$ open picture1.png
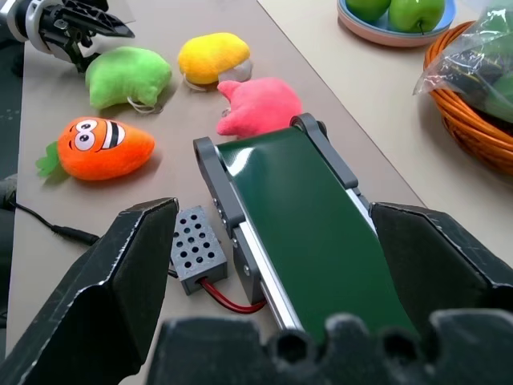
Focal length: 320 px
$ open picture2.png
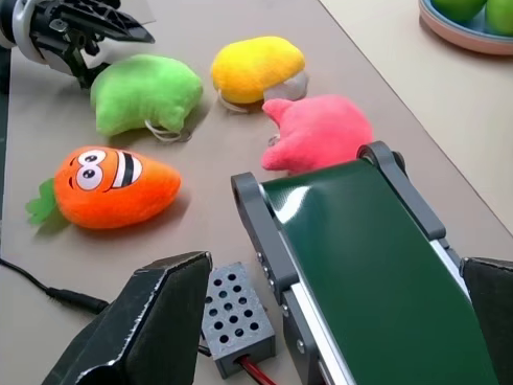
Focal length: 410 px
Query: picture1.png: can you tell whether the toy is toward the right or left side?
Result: left
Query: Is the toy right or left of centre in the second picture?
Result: left
